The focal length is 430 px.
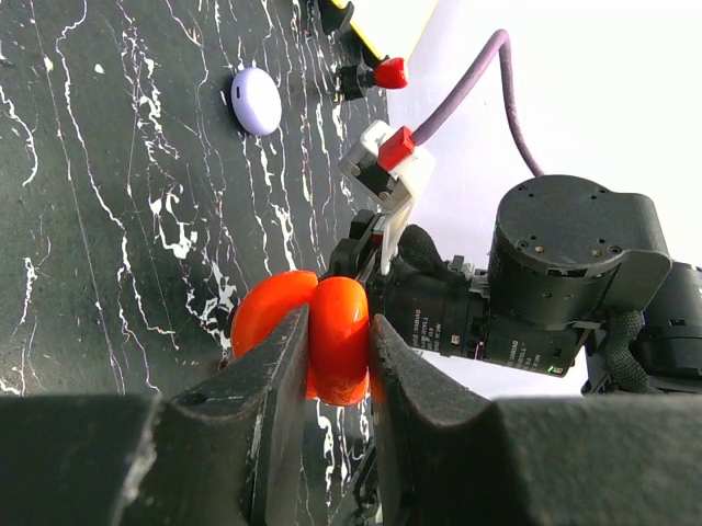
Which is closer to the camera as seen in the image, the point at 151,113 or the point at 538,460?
the point at 538,460

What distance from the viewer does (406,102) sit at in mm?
735

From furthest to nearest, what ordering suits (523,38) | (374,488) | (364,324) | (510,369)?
1. (510,369)
2. (523,38)
3. (374,488)
4. (364,324)

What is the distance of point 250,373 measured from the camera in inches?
3.54

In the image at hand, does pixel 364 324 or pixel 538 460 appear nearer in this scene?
pixel 538 460

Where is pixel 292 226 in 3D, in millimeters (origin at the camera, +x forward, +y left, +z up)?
(393, 46, 36)

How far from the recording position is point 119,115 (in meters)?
0.224

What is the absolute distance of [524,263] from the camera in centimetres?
18.7

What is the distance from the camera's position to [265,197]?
1.163 feet

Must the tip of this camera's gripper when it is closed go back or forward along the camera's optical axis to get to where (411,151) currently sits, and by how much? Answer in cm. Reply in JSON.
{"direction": "forward", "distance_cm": 5.4}

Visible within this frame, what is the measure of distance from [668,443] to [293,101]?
41.7cm

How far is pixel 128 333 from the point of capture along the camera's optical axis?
22.4cm

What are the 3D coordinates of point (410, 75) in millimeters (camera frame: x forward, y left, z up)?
(723, -114, 323)

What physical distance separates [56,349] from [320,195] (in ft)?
1.004

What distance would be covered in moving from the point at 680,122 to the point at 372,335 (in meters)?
0.712

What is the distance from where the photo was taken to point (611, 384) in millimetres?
220

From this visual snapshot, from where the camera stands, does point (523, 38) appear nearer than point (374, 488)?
No

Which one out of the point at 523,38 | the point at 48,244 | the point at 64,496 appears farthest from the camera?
the point at 523,38

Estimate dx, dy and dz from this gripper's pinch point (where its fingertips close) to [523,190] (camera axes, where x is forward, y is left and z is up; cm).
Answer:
(5.3, -8.7, 5.5)

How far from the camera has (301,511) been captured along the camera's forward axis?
0.386 metres

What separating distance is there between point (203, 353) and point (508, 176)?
0.597 m

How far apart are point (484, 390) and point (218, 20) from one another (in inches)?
29.53

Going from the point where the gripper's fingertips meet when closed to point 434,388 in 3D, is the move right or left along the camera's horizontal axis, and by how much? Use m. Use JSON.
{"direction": "right", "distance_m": 0.019}

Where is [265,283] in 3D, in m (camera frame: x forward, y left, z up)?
(0.160, 0.029, -0.006)

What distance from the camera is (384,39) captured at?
1.851 ft

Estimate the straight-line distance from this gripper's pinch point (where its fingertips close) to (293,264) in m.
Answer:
0.248

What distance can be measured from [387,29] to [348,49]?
0.198ft
